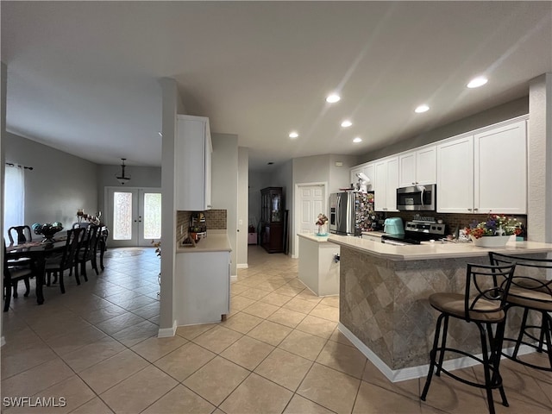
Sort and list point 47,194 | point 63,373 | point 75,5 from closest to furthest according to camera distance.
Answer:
point 75,5 → point 63,373 → point 47,194

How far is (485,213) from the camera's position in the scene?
2984 mm

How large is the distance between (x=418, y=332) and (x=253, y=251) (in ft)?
19.1

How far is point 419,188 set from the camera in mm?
3861

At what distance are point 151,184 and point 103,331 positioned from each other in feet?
20.7

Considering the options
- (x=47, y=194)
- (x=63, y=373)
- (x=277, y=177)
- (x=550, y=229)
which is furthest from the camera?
(x=277, y=177)

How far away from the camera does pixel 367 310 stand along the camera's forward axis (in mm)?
2131

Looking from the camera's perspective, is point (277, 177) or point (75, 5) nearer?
point (75, 5)

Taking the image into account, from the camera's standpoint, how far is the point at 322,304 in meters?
3.26

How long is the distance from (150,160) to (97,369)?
6.14 m

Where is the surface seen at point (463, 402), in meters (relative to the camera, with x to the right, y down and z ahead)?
(1.33, 1.39, 1.63)

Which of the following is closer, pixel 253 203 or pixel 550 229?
pixel 550 229

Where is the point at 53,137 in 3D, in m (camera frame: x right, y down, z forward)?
(-4.48, -1.40, 4.62)

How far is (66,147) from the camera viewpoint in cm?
538

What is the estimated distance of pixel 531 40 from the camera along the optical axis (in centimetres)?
187

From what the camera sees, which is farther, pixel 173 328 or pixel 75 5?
pixel 173 328

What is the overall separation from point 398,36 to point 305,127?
2167mm

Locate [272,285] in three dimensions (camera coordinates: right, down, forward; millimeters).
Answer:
(-53, 1390, 4039)

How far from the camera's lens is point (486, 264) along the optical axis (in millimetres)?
2105

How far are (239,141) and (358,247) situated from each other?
355cm

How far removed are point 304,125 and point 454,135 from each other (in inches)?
90.6

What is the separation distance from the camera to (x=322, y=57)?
205 centimetres

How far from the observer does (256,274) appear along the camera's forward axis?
4707 mm
